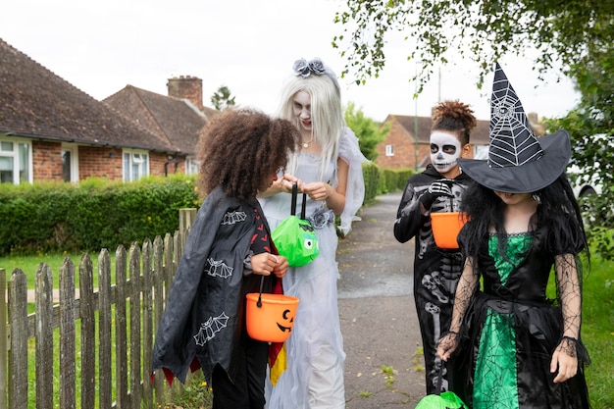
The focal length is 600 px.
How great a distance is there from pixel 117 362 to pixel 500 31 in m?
6.57

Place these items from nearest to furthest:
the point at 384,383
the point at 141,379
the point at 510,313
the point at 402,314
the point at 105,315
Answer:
the point at 510,313 → the point at 105,315 → the point at 141,379 → the point at 384,383 → the point at 402,314

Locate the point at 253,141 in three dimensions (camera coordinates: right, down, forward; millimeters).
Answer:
(-245, -288, 2771)

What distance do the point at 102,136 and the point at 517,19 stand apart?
49.8 ft

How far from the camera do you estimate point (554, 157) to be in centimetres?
247

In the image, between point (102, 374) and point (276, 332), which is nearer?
point (276, 332)

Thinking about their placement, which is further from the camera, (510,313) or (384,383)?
(384,383)

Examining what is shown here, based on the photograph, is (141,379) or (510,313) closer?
(510,313)

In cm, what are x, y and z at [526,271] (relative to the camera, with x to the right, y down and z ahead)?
(90, 28, 249)

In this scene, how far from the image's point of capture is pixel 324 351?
11.0 feet

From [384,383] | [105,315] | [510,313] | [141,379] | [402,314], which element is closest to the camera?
[510,313]

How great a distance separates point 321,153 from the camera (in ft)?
11.3

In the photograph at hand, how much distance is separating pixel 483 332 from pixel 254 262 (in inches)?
40.1

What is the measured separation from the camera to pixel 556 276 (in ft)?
7.99

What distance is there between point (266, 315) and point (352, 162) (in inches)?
51.8

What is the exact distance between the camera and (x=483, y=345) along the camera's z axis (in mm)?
2543

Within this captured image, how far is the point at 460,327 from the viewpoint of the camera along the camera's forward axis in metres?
2.67

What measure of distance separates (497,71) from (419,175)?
86 cm

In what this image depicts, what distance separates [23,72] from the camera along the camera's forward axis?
61.2 ft

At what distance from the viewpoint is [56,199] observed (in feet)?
41.7

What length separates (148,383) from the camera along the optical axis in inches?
153

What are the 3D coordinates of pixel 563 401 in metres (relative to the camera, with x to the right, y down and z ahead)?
(1.02, 0.79, 2.41)

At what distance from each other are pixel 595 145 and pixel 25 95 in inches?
649
